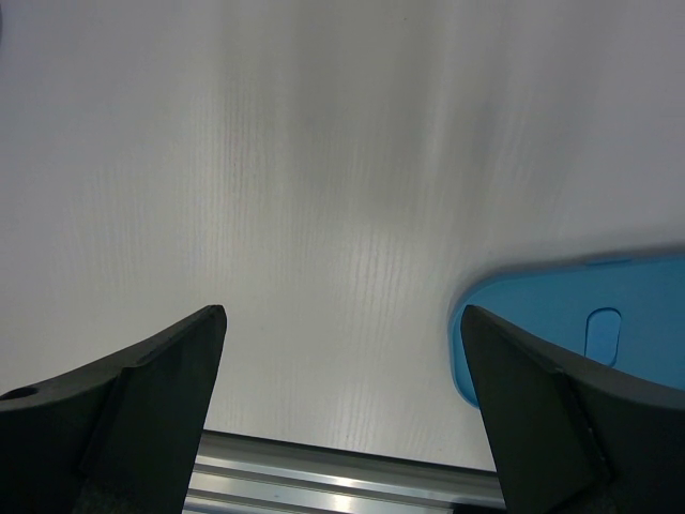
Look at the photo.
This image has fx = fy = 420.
Prompt: So how far away from us is the blue lid located at [557, 322] in this picture, in cm?
Response: 25.5

Prompt: Please report the distance between the lens and the spot at [92, 471]. [cm]
Response: 7.3

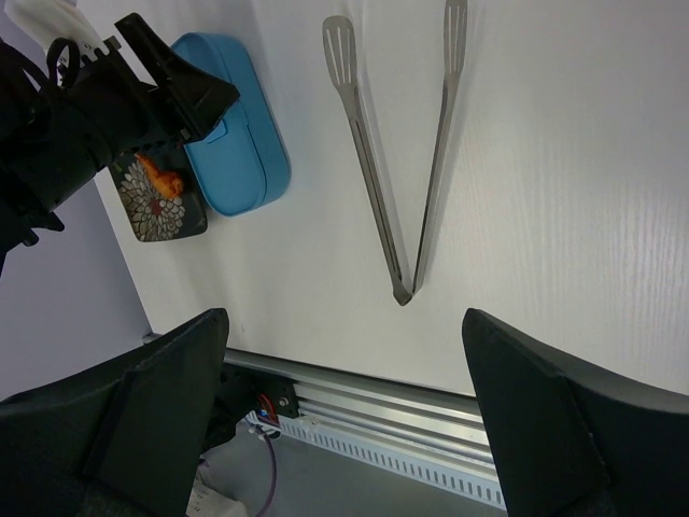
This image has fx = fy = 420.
Prompt: So how far away from us is the dark patterned plate located at [151, 210] in this picture, in cm?
Response: 64.0

Prompt: Please report the distance between the lens and the spot at [550, 233]. [cm]
Response: 34.4

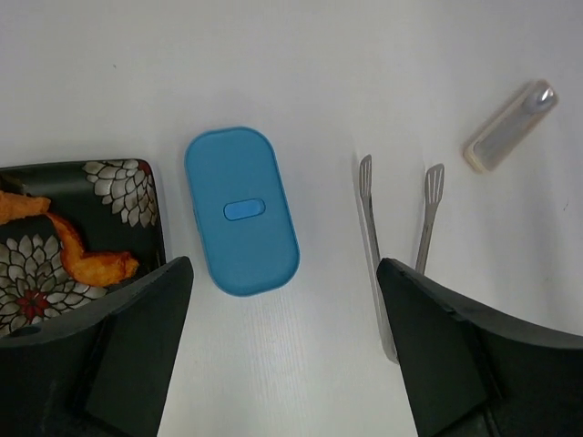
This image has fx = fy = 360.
Prompt: So how far away from us is the food located at [91, 266] in this picture, in cm?
Response: 36.6

Prompt: Please report the distance between the lens and the spot at [232, 212]. [cm]
Response: 38.8

